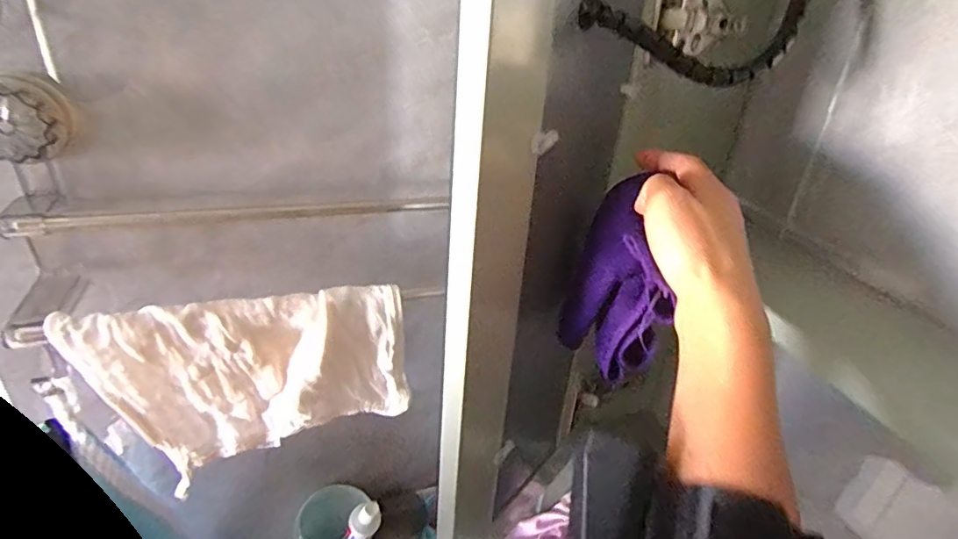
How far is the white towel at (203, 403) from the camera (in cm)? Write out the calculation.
Edge pixels: (45, 336), (401, 303)
Actual size ~ 25.9 cm
Size in pixels = sqrt((401 - 45)**2 + (336 - 303)**2) = 358 px
Focal length ~ 520 px
Depth = focal length * actual size / size in pixels = 520 * 25.9 / 358 = 37.6 cm
